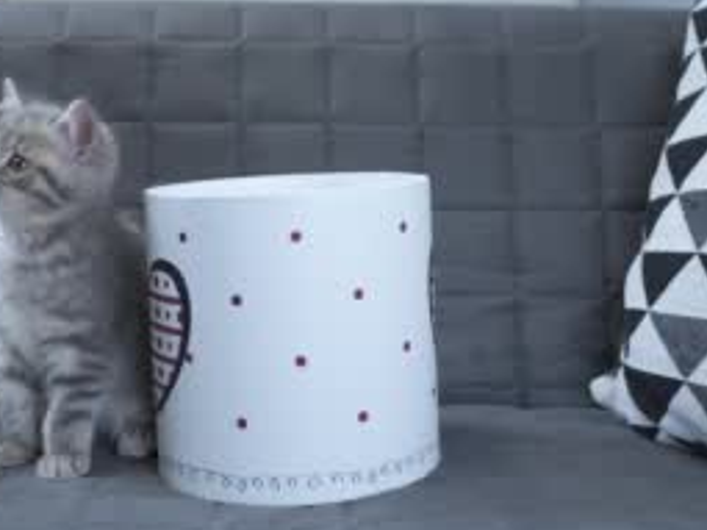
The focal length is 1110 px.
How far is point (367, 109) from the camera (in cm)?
84.2
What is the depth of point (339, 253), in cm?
60.0
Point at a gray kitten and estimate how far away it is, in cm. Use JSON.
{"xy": [59, 292], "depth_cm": 70.0}
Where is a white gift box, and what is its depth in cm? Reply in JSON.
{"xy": [292, 337], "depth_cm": 59.9}
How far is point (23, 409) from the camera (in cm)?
71.2
